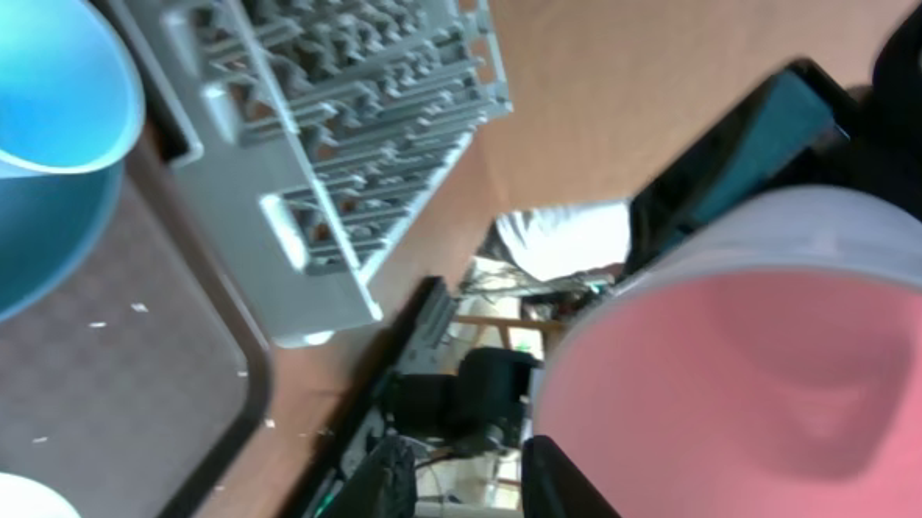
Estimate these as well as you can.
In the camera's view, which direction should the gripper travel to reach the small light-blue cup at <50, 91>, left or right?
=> Left
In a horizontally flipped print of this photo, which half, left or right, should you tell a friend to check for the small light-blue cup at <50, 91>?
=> Right
